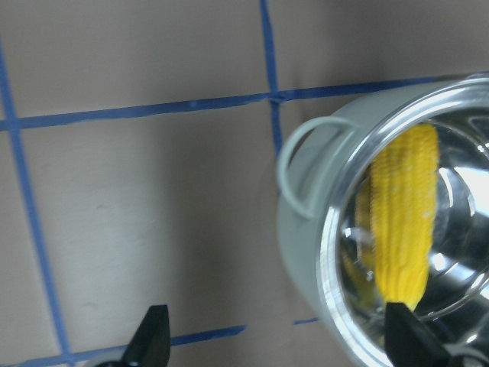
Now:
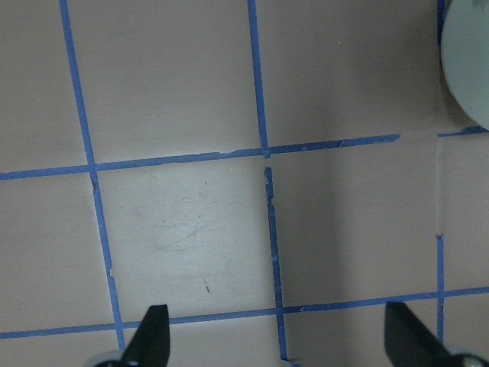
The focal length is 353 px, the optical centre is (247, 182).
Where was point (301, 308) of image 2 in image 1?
out of view
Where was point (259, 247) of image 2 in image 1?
out of view
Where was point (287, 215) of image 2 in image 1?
out of view
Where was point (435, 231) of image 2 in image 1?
out of view
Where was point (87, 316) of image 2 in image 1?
out of view
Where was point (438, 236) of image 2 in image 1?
out of view
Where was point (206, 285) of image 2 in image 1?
out of view
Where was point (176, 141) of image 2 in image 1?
out of view
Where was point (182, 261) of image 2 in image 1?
out of view
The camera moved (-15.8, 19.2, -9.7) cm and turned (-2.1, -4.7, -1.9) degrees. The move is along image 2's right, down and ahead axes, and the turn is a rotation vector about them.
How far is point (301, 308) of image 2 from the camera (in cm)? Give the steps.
Same point in image 1: out of view, so can't triangulate
Estimated depth ≈ 53.4 cm
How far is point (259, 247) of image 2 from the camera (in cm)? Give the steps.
Same point in image 1: out of view, so can't triangulate
Estimated depth ≈ 51.6 cm
